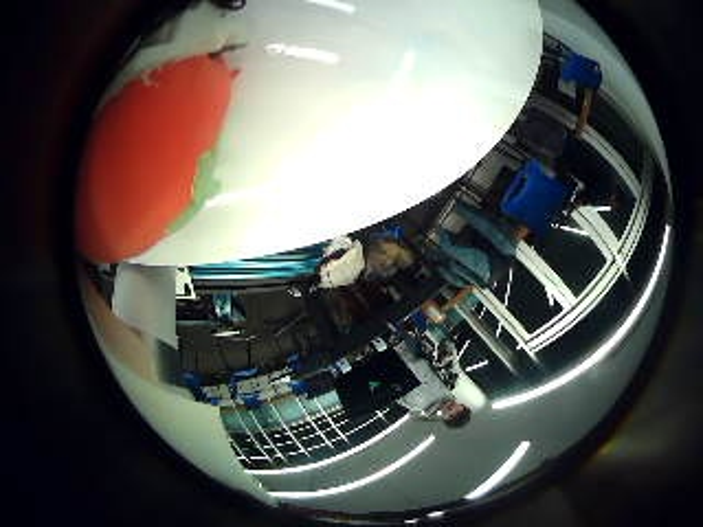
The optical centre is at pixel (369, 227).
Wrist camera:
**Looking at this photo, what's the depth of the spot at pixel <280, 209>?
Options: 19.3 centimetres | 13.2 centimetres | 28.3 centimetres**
13.2 centimetres

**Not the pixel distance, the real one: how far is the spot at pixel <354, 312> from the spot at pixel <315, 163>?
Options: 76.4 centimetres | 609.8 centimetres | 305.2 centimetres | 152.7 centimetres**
152.7 centimetres

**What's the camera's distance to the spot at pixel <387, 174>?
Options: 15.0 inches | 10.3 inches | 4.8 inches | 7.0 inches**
7.0 inches

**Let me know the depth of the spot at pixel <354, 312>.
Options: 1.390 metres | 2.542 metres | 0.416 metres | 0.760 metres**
1.390 metres

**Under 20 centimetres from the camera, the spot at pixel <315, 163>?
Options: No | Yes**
Yes

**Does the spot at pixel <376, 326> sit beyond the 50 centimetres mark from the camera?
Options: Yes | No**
Yes

